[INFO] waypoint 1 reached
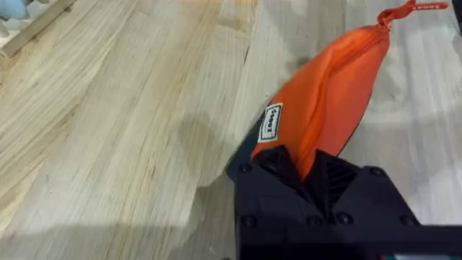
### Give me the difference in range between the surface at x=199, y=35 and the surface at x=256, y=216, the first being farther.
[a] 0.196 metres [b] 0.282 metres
a

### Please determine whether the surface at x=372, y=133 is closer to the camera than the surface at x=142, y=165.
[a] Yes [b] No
b

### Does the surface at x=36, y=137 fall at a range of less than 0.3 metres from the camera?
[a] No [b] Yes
b

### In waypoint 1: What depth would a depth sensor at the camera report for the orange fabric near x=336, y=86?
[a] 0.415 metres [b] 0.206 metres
b

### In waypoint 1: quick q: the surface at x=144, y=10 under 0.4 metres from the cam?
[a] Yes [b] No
a

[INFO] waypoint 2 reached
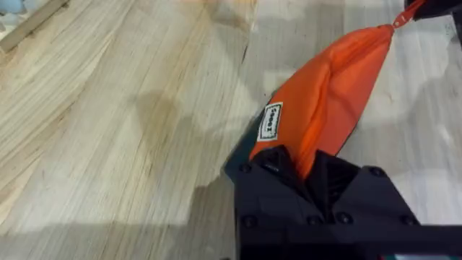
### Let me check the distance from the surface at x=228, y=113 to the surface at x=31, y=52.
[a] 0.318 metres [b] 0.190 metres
b

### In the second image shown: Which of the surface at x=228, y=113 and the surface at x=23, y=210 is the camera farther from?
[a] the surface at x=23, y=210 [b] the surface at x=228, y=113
b

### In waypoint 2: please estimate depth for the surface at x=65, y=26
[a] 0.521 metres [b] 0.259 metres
b

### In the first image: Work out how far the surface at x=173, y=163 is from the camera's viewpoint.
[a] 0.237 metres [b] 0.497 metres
a

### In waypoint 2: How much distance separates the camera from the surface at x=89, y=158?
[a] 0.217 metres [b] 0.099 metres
a

